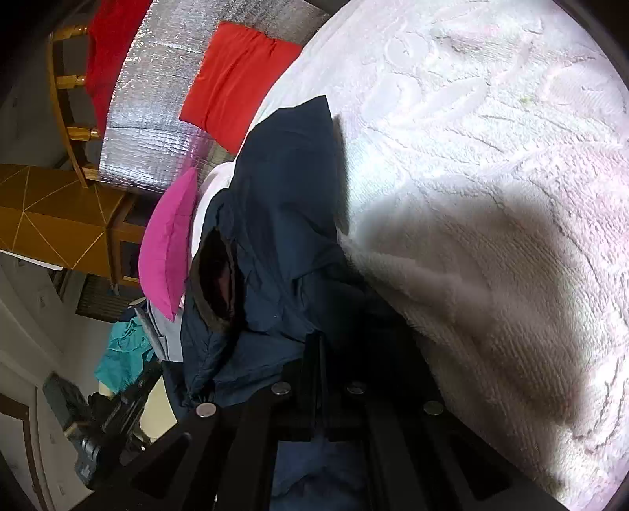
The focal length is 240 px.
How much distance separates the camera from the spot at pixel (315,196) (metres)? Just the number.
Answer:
0.144
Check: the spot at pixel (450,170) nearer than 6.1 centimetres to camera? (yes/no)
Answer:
no
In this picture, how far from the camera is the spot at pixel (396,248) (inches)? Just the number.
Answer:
4.0
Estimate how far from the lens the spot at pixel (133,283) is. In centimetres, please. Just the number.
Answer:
101.0
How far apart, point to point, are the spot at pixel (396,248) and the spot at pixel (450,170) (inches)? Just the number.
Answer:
1.7
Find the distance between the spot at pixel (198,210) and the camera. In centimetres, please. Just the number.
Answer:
56.4
